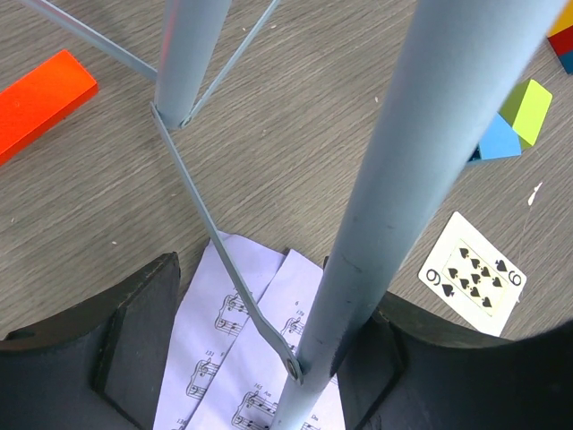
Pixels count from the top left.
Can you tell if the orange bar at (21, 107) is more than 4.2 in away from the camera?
Yes
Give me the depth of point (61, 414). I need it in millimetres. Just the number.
60
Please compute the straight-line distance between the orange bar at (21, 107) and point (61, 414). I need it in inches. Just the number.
7.5
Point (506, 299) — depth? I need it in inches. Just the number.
12.6
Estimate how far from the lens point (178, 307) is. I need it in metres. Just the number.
0.225
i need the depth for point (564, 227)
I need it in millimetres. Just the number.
351
